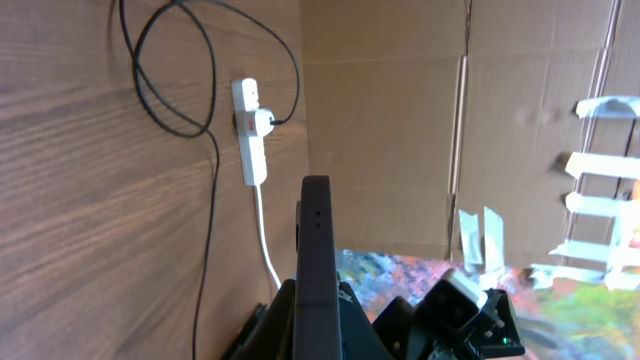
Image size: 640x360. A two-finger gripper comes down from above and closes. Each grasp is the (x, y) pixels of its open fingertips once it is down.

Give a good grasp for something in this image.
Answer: [[269, 100], [271, 141]]

